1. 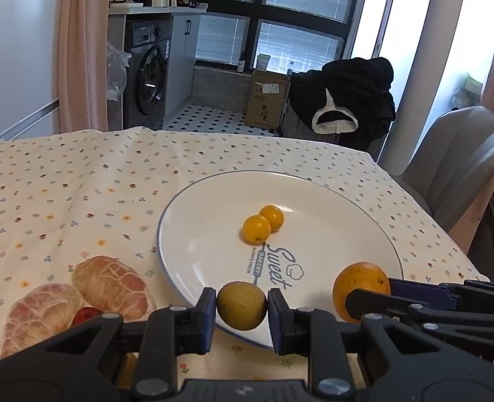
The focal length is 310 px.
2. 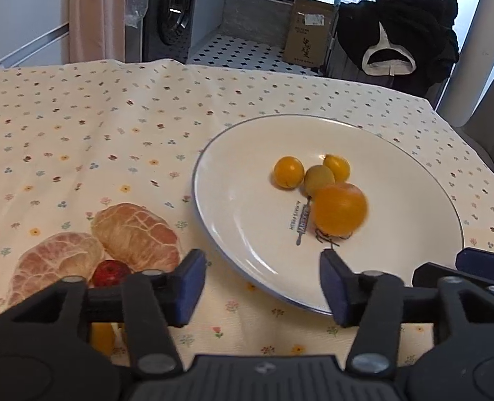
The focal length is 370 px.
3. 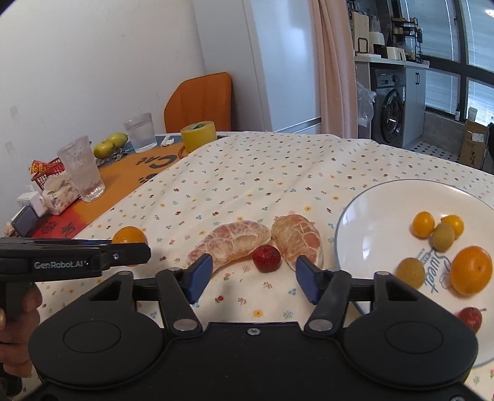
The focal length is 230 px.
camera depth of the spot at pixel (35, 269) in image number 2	19 cm
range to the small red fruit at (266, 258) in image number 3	20 cm
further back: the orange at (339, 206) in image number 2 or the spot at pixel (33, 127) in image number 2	The spot at pixel (33, 127) in image number 2
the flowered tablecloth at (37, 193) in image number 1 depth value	29 cm
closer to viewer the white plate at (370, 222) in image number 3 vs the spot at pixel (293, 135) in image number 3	The white plate at (370, 222) in image number 3
